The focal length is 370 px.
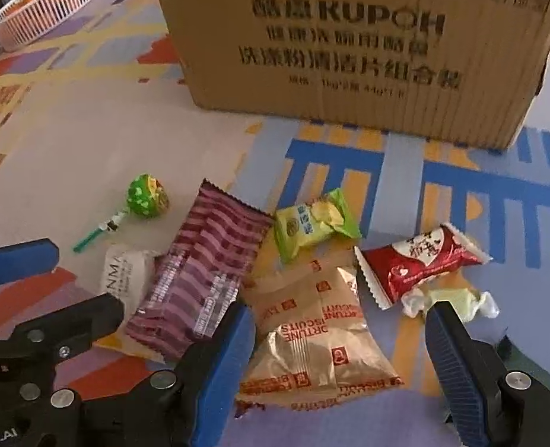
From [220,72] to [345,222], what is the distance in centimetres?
13.2

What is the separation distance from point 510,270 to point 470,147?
9.0cm

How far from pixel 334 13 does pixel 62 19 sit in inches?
23.62

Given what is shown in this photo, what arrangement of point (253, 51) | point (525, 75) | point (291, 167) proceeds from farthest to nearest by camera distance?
1. point (291, 167)
2. point (253, 51)
3. point (525, 75)

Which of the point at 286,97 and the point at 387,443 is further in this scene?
the point at 286,97

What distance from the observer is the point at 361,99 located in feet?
0.689

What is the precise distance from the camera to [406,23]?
0.504ft

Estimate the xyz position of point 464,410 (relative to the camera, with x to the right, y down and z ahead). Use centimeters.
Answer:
(4.3, 4.6, 7.1)

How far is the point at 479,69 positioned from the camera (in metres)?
0.158

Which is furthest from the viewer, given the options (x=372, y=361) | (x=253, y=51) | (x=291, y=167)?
(x=291, y=167)

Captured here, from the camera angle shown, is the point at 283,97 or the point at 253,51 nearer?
the point at 253,51

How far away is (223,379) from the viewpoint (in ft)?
0.291

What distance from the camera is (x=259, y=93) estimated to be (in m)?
0.236

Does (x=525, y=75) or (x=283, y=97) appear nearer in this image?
(x=525, y=75)

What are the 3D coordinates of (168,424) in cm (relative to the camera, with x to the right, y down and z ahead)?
(-2.5, 4.3, 6.9)

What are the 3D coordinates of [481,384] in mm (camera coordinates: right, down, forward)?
(45, 37, 67)

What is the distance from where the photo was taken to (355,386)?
11.9 cm

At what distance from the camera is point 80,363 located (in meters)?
0.183

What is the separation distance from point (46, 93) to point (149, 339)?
369 mm

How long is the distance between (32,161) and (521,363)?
0.400 meters

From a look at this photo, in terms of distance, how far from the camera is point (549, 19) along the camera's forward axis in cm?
11.5

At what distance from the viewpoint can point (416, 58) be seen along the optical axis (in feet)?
0.557

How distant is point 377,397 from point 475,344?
82 mm
